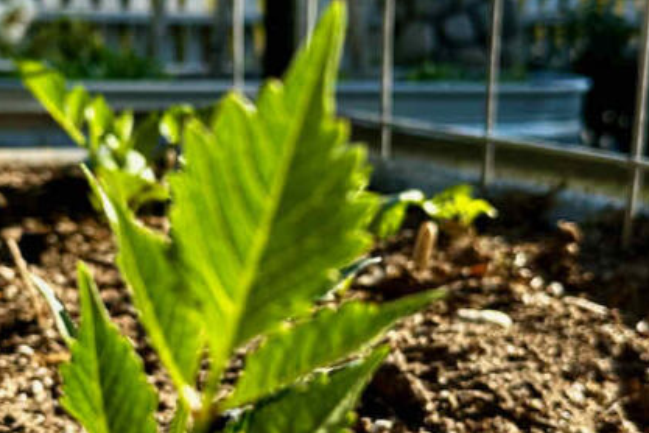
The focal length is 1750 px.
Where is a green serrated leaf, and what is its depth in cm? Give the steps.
Pixel: (270, 203)
Endpoints: (215, 377), (333, 8)
Size in pixels = √((333 − 215)² + (377 − 8)²) = 387 px
Actual size ≈ 7.8 cm
Depth = focal length × actual size / size in pixels = 1750 × 7.8 / 387 = 35.3 cm
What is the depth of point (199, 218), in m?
0.352
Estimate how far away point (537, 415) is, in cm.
51.5
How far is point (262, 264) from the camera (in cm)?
35.3
